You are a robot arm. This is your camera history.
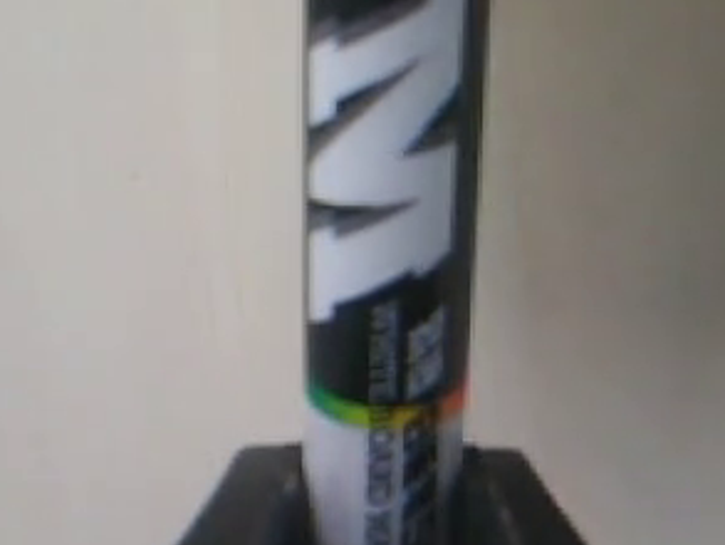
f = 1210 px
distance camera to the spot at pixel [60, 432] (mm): 248
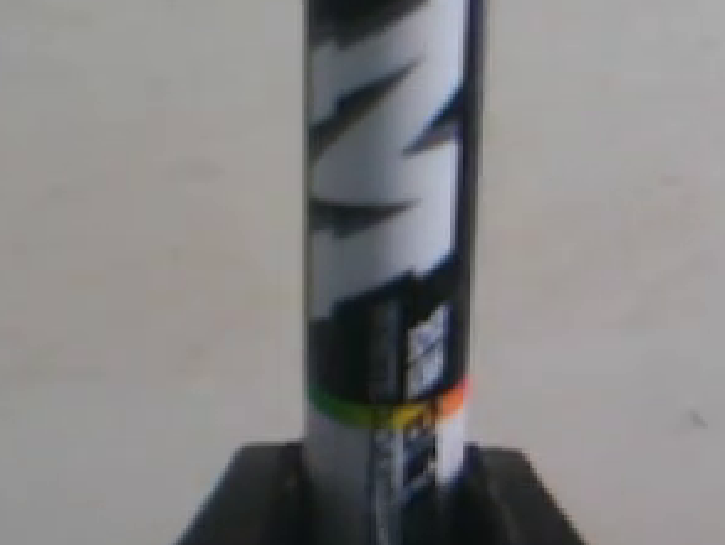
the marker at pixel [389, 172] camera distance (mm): 84
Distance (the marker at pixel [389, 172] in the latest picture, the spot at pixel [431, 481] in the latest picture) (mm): 27
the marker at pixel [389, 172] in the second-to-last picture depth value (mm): 85
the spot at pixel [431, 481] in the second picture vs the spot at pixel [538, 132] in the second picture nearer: spot at pixel [431, 481] in the second picture
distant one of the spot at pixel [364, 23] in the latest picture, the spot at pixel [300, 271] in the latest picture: spot at pixel [300, 271] in the latest picture
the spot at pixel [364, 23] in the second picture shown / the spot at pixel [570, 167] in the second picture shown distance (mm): 81
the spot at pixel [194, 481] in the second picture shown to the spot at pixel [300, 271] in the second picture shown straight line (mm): 30
